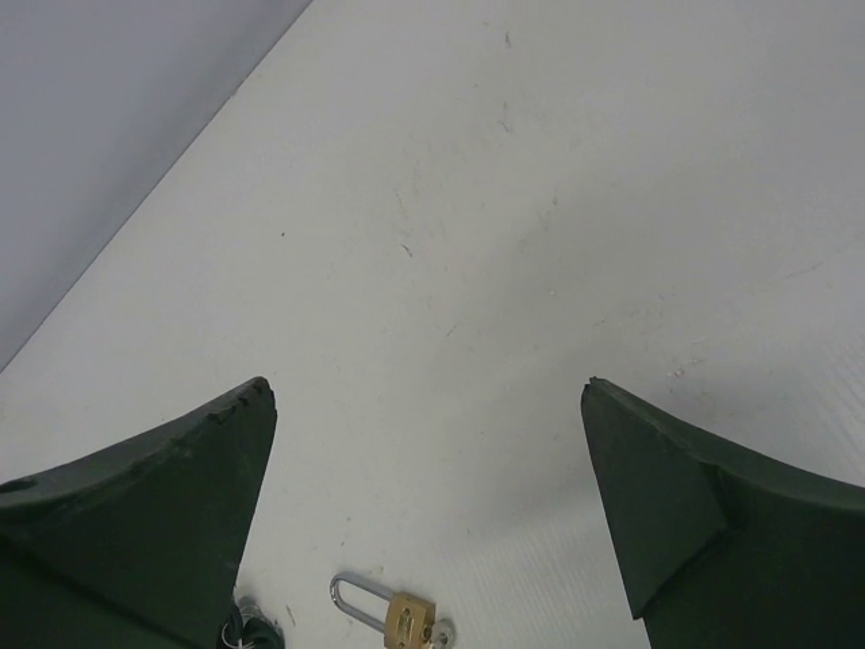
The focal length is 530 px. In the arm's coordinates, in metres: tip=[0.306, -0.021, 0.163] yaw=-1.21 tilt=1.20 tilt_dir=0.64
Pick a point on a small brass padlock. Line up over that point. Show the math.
Small brass padlock: pixel (410, 628)
Spot straight below the gripper: (596, 417)
Gap right in the image ≈ -0.110 m
Gap up in the image ≈ -0.115 m
Image right, in the arm's axes = (cos(yaw), sin(yaw)) = (cos(-1.21), sin(-1.21)) = (0.353, -0.936)
Image up, in the arm's axes = (-sin(yaw), cos(yaw)) = (0.936, 0.353)
Move = gap right · image right + gap up · image up = -0.110 · (0.353, -0.936) + (-0.115) · (0.936, 0.353) = (-0.146, 0.062) m
New position = tip + move = (0.306, -0.021) + (-0.146, 0.062) = (0.160, 0.041) m
Length of the move = √((-0.146)² + 0.062²) = 0.159 m
Lined up before moving (within 0.02 m)? 0.159 ≥ 0.02, so no
